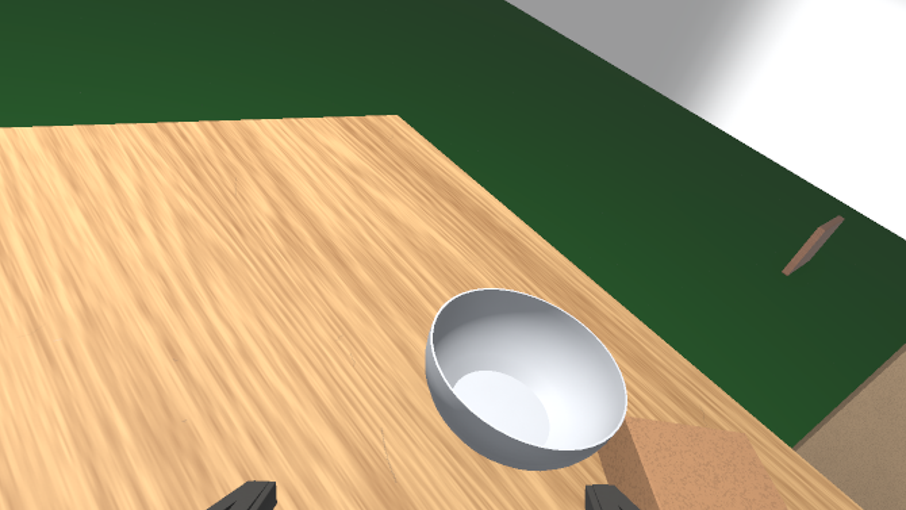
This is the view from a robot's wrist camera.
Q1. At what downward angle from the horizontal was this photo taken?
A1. Approximately 34°.

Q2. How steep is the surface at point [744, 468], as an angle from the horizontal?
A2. Approximately 0°.

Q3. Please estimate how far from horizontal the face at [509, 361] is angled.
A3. Approximately 40°.

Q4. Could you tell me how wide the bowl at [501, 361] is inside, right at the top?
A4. Approximately 0.10 metres.

